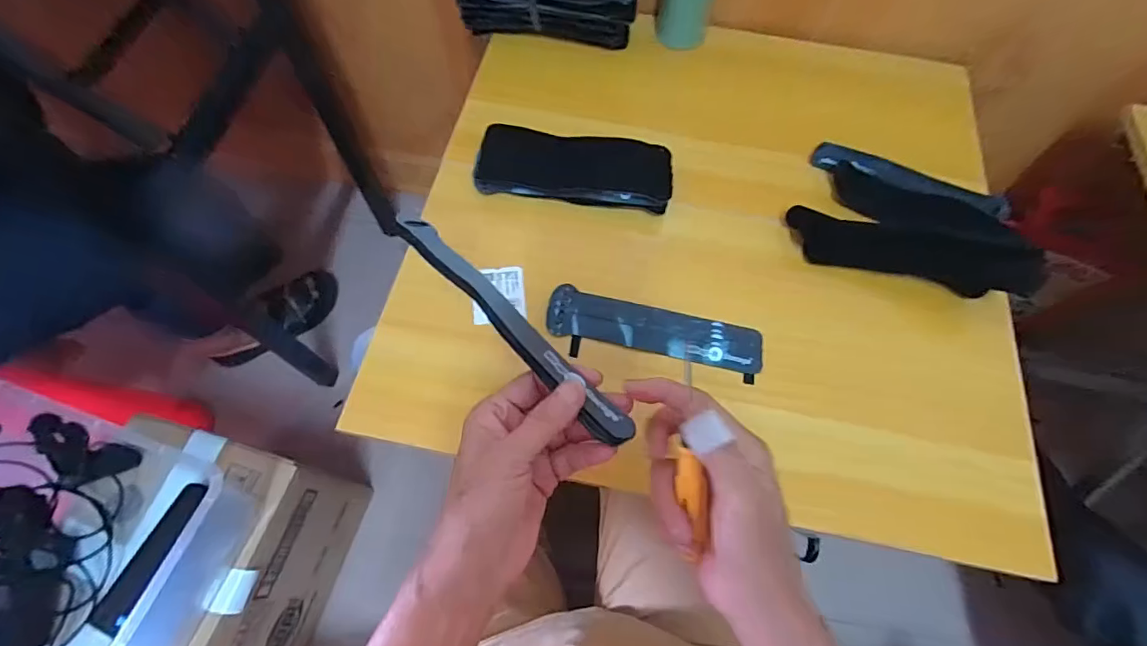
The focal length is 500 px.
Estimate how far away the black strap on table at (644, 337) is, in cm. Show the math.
Endpoints: (546, 314), (762, 367)
True span: about 20.7 cm
Span in pixels = sqrt((762 - 546)^2 + (367 - 314)^2) = 222 px
Depth = focal length * true span / span in pixels = 500 * 20.7 / 222 = 46.6 cm
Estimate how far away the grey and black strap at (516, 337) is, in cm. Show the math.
Endpoints: (400, 221), (626, 442)
True span: about 18.7 cm
Span in pixels = sqrt((626 - 400)^2 + (442 - 221)^2) = 316 px
Depth = focal length * true span / span in pixels = 500 * 18.7 / 316 = 29.6 cm
